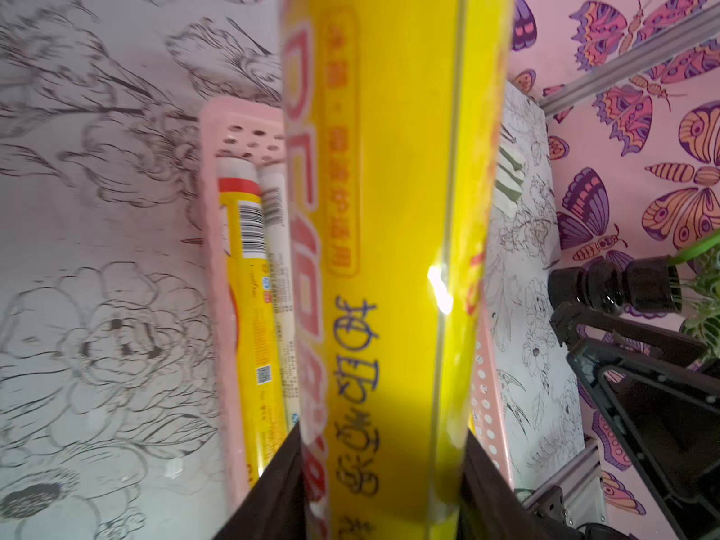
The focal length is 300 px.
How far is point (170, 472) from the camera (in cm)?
20.5
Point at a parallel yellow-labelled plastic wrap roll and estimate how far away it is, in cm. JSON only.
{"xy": [395, 72], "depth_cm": 4.7}
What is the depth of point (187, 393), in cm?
21.7
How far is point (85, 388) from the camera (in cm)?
18.5
